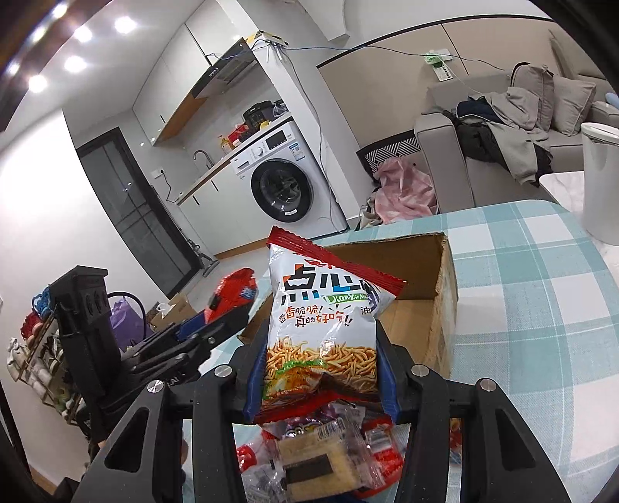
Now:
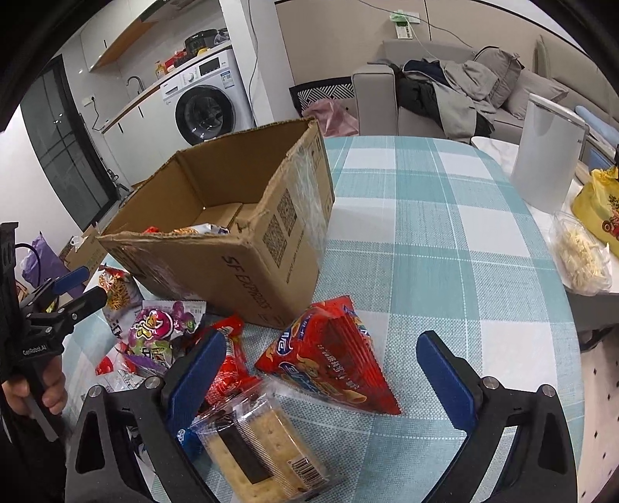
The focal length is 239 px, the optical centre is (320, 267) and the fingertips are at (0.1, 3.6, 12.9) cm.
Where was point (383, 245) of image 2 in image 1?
[499, 334]
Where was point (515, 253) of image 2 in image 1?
[598, 315]
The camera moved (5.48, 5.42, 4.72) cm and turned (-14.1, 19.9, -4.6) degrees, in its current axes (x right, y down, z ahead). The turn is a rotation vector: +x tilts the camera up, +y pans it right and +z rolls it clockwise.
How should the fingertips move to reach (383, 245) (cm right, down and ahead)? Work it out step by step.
Same point in image 1: (499, 334)
Lens distortion: too large to triangulate
Depth ≈ 24.5 cm
Right of the camera ≈ 6.7 cm
Down from the camera ≈ -2.4 cm
Offset = (right, down, depth) - fingertips = (6.7, -2.4, 24.5) - (0.1, 3.6, 12.9) = (6.6, -6.0, 11.6) cm
Between the fingers? no
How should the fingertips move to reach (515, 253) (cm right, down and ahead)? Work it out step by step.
Same point in image 1: (598, 315)
Lens distortion: too large to triangulate
Depth ≈ 20.5 cm
Right of the camera ≈ 22.4 cm
Down from the camera ≈ -1.7 cm
Offset = (right, down, depth) - fingertips = (22.4, -1.7, 20.5) - (0.1, 3.6, 12.9) = (22.3, -5.3, 7.6) cm
Between the fingers? no
